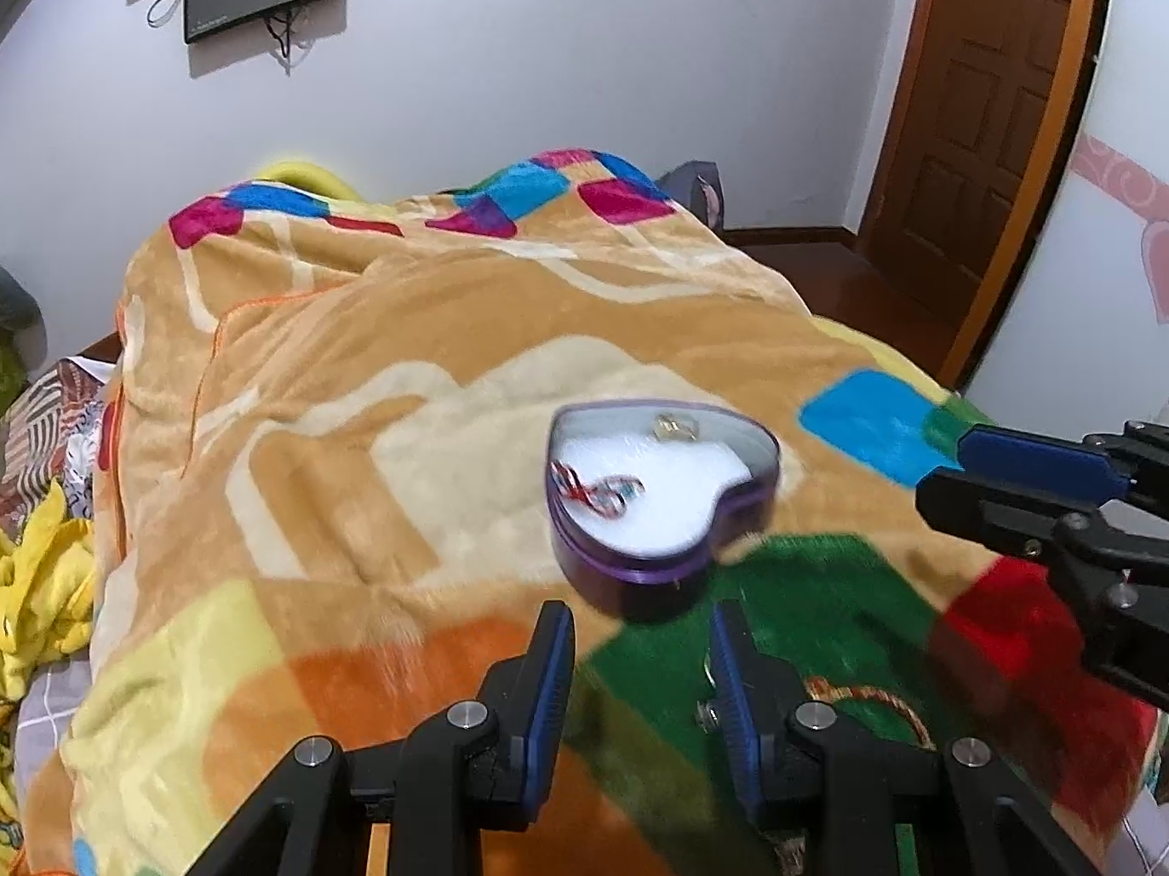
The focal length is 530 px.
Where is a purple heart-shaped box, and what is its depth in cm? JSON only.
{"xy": [664, 503], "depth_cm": 20.5}
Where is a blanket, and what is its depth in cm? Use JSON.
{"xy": [344, 414], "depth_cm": 24.9}
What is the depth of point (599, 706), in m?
0.164
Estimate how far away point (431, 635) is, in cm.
17.5
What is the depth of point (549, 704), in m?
0.087
